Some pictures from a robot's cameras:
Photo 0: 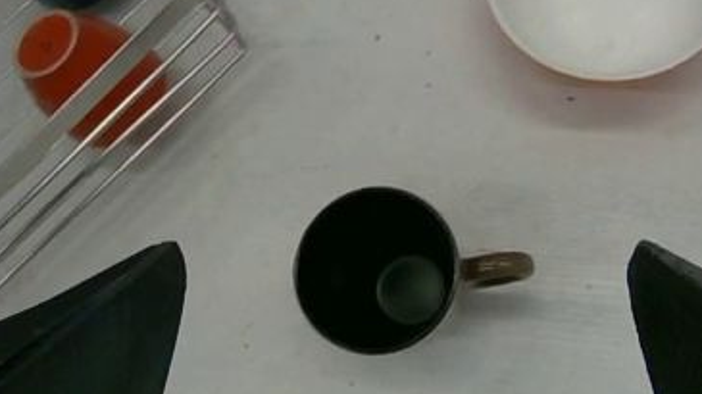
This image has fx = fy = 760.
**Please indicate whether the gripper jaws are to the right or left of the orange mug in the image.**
right

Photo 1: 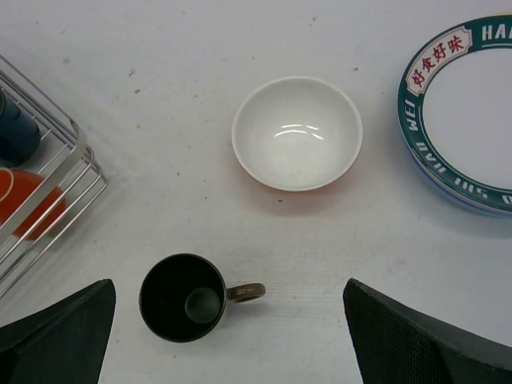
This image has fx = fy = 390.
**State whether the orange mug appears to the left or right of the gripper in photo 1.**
left

